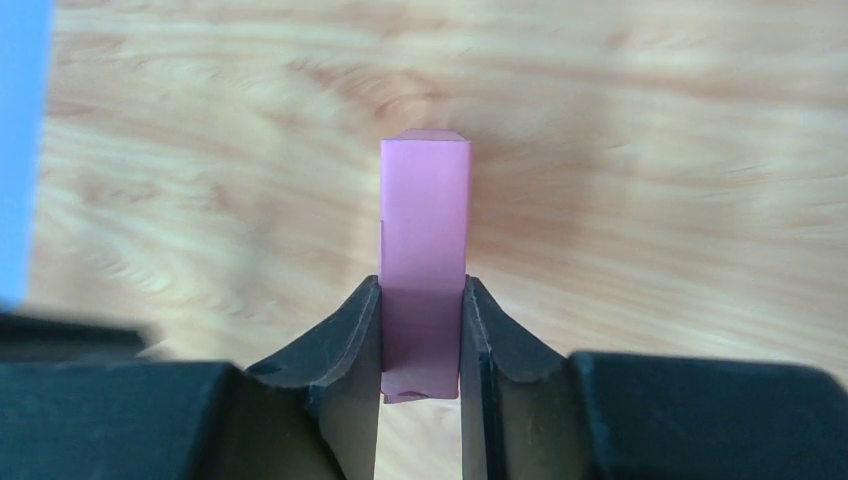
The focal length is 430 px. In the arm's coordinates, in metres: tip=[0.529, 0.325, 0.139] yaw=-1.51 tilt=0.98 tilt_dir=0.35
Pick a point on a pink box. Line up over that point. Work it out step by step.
Pink box: at (425, 211)
Spot straight below the gripper: (487, 274)
Error right in the image ≈ 0.018 m, ignoring height (the point only appears left of the landing spot because of the viewpoint)
Error up in the image ≈ 0.024 m
Image right, in the arm's axes = (cos(yaw), sin(yaw)) = (cos(-1.51), sin(-1.51)) = (0.061, -0.998)
Image up, in the arm's axes = (-sin(yaw), cos(yaw)) = (0.998, 0.061)
Move = error right · image right + error up · image up = 0.018 · (0.061, -0.998) + 0.024 · (0.998, 0.061) = (0.025, -0.016) m
New position = tip + move = (0.529, 0.325) + (0.025, -0.016) = (0.554, 0.309) m
Distance to move = √(0.025² + (-0.016)²) = 0.030 m
Lined up before the move (within 0.02 m)? 0.030 ≥ 0.02, so no
